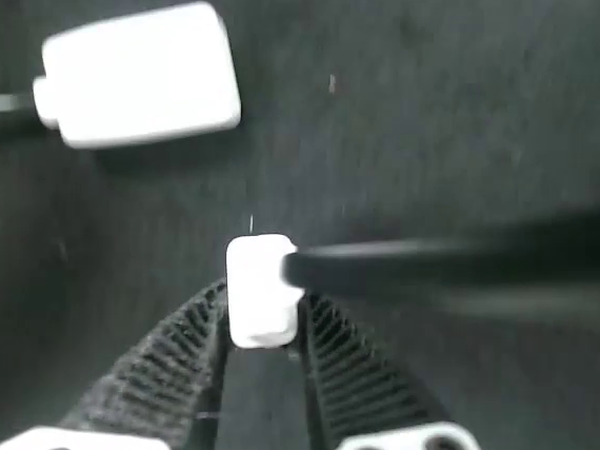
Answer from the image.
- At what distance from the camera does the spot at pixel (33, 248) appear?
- 15.2 cm
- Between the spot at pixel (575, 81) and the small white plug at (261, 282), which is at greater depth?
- the spot at pixel (575, 81)
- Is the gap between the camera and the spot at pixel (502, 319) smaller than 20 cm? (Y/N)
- Y
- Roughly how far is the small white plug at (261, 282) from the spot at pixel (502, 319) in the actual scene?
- 8.3 cm
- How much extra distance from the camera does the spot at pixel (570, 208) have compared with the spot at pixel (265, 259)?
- 3.0 cm
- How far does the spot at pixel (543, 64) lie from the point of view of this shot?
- 14.4 cm
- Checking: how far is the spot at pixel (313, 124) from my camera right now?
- 14.7 cm
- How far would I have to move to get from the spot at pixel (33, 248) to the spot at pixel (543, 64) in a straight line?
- 16.7 cm
